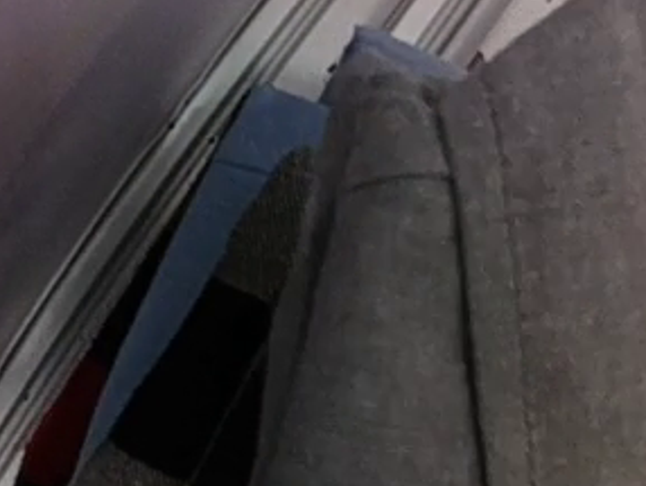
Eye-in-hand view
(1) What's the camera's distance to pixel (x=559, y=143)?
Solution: 11.7 centimetres
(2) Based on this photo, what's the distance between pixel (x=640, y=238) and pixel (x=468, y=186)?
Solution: 3.0 centimetres
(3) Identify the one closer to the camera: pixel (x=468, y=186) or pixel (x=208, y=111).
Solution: Pixel (x=468, y=186)
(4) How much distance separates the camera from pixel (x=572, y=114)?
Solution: 11.8 centimetres
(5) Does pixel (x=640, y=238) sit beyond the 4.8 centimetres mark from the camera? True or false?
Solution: True
